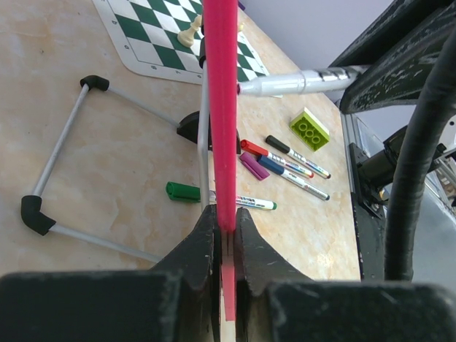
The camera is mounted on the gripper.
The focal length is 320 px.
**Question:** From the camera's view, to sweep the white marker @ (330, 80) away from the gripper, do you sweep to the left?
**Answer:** No

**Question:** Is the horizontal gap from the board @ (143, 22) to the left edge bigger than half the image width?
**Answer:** No

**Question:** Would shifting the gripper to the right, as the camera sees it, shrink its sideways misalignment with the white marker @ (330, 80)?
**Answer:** Yes

